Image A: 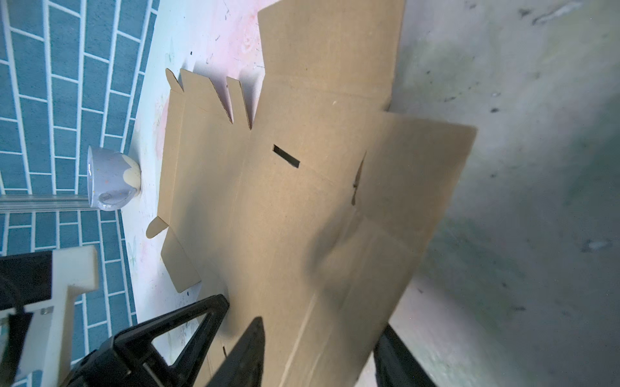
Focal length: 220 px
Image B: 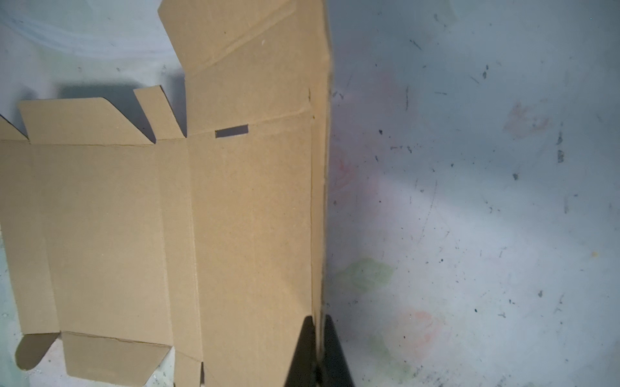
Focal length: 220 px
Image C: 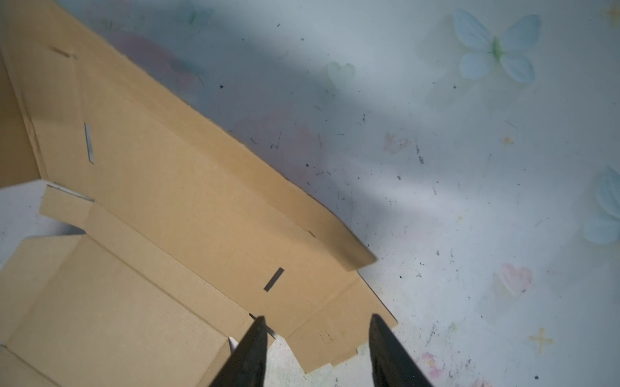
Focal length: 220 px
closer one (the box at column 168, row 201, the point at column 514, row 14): The box at column 168, row 201
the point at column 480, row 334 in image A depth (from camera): 97 mm
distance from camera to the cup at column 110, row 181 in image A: 437 mm
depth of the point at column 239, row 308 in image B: 153 mm
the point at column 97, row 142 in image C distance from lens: 178 mm
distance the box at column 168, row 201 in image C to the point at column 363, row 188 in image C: 197 mm
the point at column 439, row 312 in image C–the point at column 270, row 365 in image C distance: 198 mm
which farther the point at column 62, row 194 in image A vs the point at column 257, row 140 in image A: The point at column 62, row 194 in image A
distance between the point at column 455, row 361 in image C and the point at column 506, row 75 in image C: 319 mm
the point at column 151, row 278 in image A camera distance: 452 mm
